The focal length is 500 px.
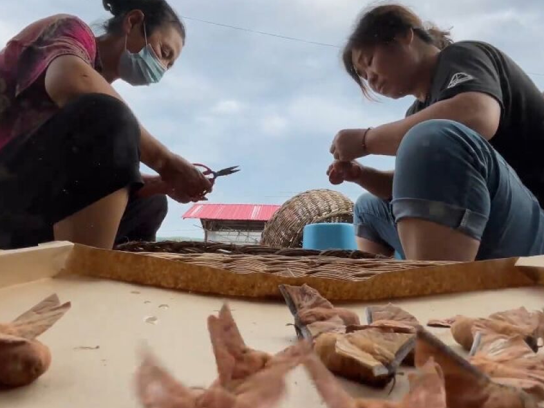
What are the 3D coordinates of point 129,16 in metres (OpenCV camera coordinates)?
(-0.27, -0.35, 0.95)

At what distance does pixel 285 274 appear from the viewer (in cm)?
34

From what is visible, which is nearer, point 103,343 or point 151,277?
point 103,343

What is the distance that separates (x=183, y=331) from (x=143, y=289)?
0.36 ft

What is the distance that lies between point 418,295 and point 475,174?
0.83ft

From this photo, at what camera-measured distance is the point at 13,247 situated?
58cm

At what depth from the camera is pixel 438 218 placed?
1.80 ft

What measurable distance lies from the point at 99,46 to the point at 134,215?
324 mm

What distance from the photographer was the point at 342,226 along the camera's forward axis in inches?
48.2

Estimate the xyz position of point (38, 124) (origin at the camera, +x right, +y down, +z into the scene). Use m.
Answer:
(-0.30, -0.10, 0.65)

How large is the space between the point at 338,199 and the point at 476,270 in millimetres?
1299

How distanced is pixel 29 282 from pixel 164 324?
0.12 meters

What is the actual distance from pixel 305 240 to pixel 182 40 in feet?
1.80

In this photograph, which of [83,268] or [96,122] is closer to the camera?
[83,268]

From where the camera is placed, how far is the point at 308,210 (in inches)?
62.0

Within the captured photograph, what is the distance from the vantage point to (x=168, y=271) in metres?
0.35

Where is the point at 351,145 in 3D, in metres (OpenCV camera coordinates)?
(0.12, -0.09, 0.78)

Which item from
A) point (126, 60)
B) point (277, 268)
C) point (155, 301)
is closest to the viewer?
point (155, 301)

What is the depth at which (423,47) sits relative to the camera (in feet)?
2.67

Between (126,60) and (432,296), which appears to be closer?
(432,296)

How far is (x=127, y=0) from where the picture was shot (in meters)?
0.94

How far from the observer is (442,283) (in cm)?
36

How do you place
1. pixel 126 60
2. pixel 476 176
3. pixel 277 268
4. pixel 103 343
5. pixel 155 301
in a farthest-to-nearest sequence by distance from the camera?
pixel 126 60 > pixel 476 176 > pixel 277 268 > pixel 155 301 > pixel 103 343
